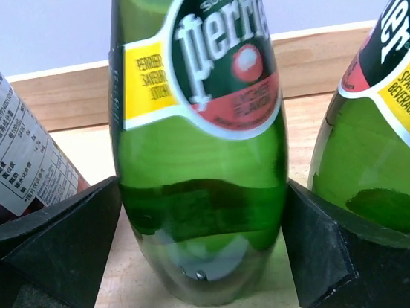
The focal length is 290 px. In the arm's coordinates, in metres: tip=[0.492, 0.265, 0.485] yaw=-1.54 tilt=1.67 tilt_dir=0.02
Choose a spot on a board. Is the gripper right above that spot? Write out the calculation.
Board: pixel (121, 282)
Going straight down, the gripper lands at: (198, 183)
Error right in the picture ~ -0.049 m
Error up in the picture ~ -0.033 m
Picture right, in the arm's axes = (cos(yaw), sin(yaw)) = (cos(-1.54), sin(-1.54)) = (0.031, -1.000)
Picture up, in the arm's axes = (-sin(yaw), cos(yaw)) = (1.000, 0.031)
Move = error right * picture right + error up * picture up = -0.049 * (0.031, -1.000) + (-0.033) * (1.000, 0.031) = (-0.035, 0.048) m
Goal = tip + move = (0.492, 0.265) + (-0.035, 0.048) = (0.457, 0.313) m
Length of the move = sqrt((-0.035)**2 + 0.048**2) = 0.059 m
Lined up (within 0.02 m)? 0.059 >= 0.02, so no
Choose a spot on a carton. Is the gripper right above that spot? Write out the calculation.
Carton: pixel (9, 149)
Going straight down, the gripper lands at: (198, 183)
Error right in the picture ~ -0.065 m
Error up in the picture ~ -0.014 m (as if seen from straight overhead; perspective puts the point's pixel above the landing spot)
Picture right, in the arm's axes = (cos(yaw), sin(yaw)) = (cos(-1.54), sin(-1.54)) = (0.031, -1.000)
Picture up, in the arm's axes = (-sin(yaw), cos(yaw)) = (1.000, 0.031)
Move = error right * picture right + error up * picture up = -0.065 * (0.031, -1.000) + (-0.014) * (1.000, 0.031) = (-0.016, 0.065) m
Goal = tip + move = (0.492, 0.265) + (-0.016, 0.065) = (0.476, 0.330) m
Length of the move = sqrt((-0.016)**2 + 0.065**2) = 0.067 m
Lined up (within 0.02 m)? 0.067 >= 0.02, so no
